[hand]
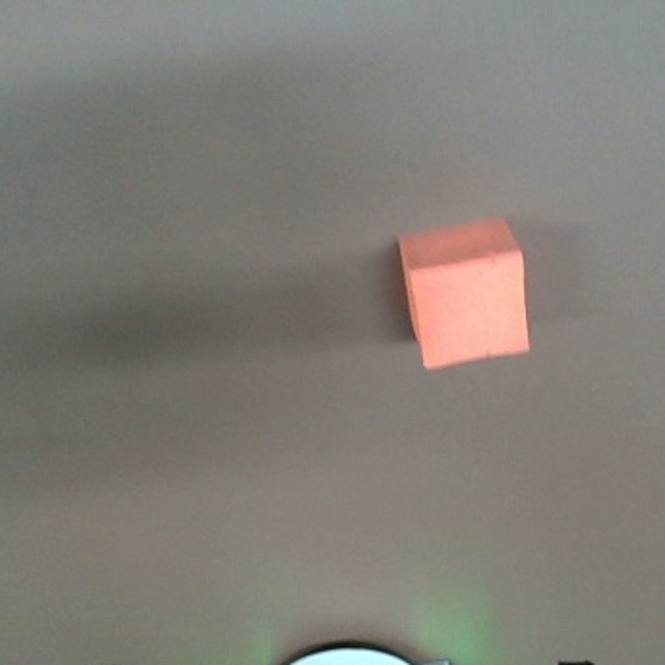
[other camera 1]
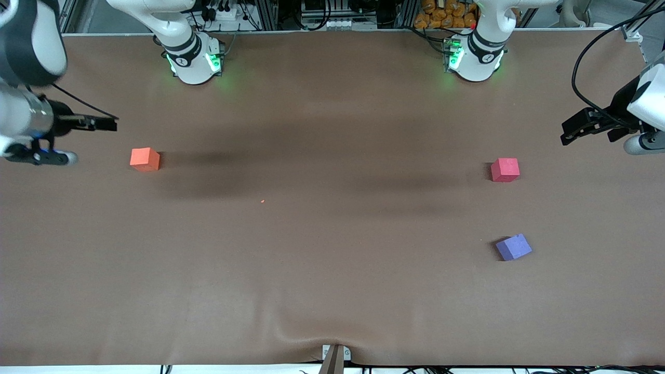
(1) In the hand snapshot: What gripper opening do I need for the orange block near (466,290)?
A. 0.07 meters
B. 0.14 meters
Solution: A.
